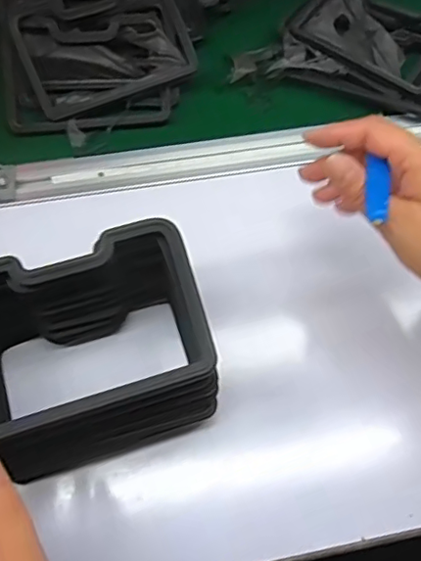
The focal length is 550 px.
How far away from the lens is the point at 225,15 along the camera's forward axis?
567 mm

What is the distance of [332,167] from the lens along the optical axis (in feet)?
1.039

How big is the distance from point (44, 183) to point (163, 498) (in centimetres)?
29.3

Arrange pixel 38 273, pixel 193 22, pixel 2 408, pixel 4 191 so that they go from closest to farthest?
pixel 38 273, pixel 2 408, pixel 4 191, pixel 193 22

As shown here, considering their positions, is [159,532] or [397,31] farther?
[397,31]

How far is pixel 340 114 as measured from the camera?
49.0 cm

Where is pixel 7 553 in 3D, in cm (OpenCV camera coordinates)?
(-8.9, 12.0, 25.7)

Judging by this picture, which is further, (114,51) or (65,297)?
(114,51)

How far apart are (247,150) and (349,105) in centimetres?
10.9

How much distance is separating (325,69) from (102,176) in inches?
9.21

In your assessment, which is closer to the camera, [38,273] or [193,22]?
[38,273]

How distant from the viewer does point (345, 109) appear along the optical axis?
1.616ft

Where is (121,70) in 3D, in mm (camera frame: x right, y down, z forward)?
(-83, -201, 519)

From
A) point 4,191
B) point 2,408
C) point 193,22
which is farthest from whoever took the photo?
point 193,22

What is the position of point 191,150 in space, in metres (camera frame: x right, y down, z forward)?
(-0.016, -0.119, 0.491)

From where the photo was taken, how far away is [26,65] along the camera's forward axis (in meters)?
0.490

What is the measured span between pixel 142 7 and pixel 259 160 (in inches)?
7.23

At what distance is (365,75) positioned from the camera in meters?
0.496

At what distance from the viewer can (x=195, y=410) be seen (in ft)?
1.210

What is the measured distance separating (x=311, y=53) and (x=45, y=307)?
0.343 metres

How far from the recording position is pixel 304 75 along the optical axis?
51.2 cm

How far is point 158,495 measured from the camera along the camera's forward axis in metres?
0.489

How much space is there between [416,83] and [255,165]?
17.5 cm
